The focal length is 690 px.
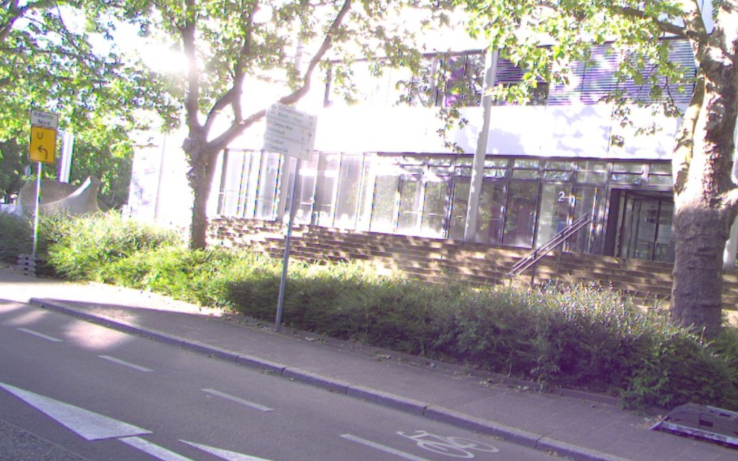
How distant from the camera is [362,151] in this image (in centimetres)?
2867

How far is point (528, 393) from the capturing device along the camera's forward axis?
27.8ft

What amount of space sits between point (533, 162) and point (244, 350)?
2126 cm

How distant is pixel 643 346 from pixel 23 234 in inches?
588

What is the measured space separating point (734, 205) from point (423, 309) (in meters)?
4.82

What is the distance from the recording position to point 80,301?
1318cm

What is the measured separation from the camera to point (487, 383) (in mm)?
8836

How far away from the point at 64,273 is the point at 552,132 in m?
15.0

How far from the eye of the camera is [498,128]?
80.5 feet

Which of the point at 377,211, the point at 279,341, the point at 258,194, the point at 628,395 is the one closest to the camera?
the point at 628,395

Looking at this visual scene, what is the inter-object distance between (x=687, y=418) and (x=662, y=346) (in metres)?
1.08

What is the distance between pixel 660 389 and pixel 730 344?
1.18 meters

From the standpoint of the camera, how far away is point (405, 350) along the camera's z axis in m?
10.3

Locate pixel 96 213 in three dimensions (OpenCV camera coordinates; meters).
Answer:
(-7.15, -0.39, 20.10)

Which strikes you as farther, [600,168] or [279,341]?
[600,168]

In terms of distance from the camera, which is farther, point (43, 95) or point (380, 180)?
point (380, 180)

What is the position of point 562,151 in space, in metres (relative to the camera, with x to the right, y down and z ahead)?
(6.52, -2.58, 22.69)

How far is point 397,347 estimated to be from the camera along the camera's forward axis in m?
10.4

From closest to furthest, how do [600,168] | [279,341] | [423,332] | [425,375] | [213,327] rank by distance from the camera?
[425,375]
[423,332]
[279,341]
[213,327]
[600,168]

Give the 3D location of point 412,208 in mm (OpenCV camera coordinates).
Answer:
(1923, -910, 29620)

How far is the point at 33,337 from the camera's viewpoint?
9.50m

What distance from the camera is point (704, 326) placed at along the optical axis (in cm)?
795
